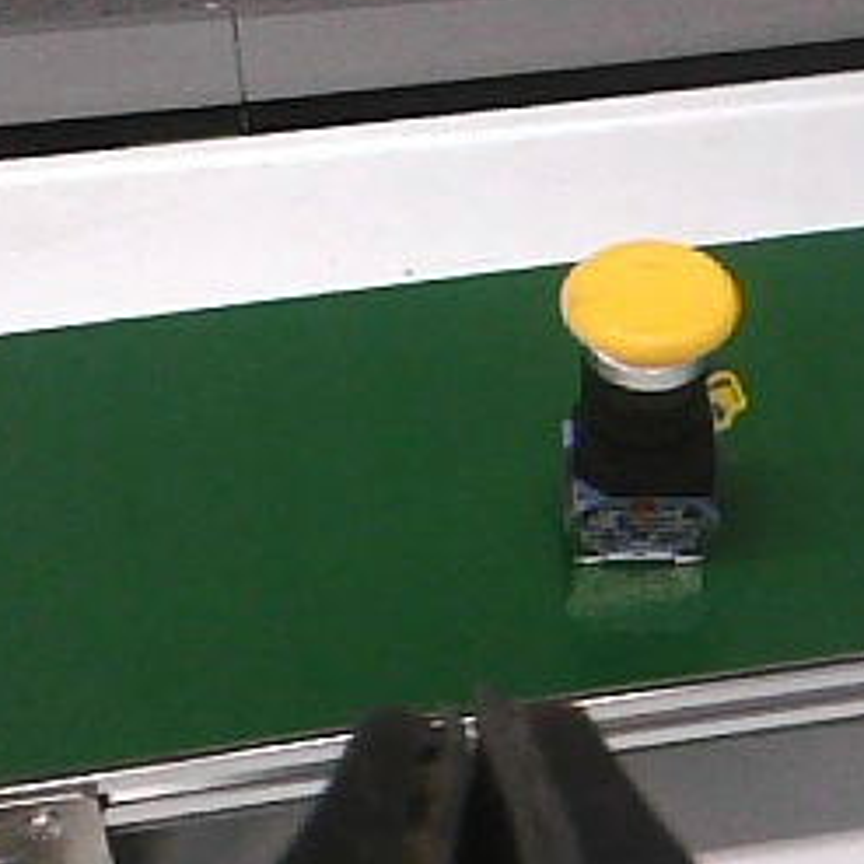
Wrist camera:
Which way, right or left, is the correct direction to pan the camera to centre the yellow button near (641, 302)?
1) right 2) left

1

Splitting the image down the middle and listing items per half, on which half's list, left or right, does the yellow button near (641, 302) appear?
1) right 2) left

1

